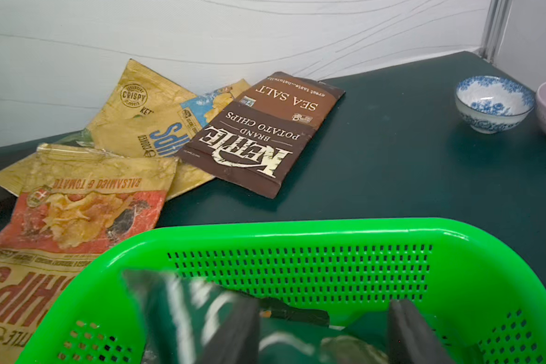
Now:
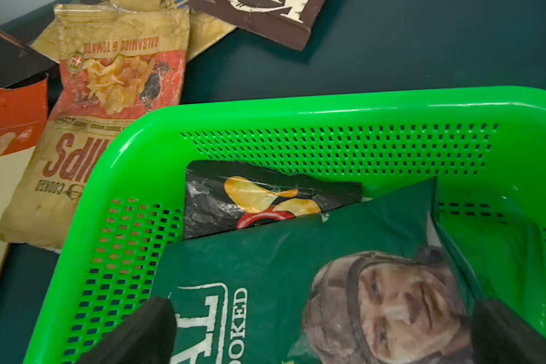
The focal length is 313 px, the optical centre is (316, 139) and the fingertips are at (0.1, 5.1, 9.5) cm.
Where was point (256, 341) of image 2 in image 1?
out of view
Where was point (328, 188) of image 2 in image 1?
[298, 311]
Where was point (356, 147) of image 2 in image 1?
[319, 270]
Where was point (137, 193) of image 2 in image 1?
[100, 318]
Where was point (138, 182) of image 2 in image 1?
[106, 305]
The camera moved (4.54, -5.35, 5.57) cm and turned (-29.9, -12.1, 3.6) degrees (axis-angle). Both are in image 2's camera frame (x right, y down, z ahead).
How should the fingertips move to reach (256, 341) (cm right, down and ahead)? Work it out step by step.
Same point in image 1: out of view, so can't triangulate
Depth ~ 23.2 cm
Right of the camera ~ -4.5 cm
Down from the camera ~ 14.0 cm
From the fingertips = (right, down, depth) - fingertips = (-4.5, 14.0, 23.2) - (0.1, 5.1, 9.5) = (-4.6, 8.9, 13.7) cm
Between the fingers? no
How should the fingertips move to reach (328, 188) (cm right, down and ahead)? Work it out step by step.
Same point in image 1: (298, 311)
Lens distortion: small, but non-square pixels can throw off triangulation
Depth ~ 27.7 cm
Right of the camera ~ 1.0 cm
Down from the camera ~ 4.0 cm
From the fingertips = (right, down, depth) - fingertips = (1.0, 4.0, 27.7) - (0.1, 5.1, 9.5) = (0.9, -1.1, 18.2) cm
Between the fingers? no
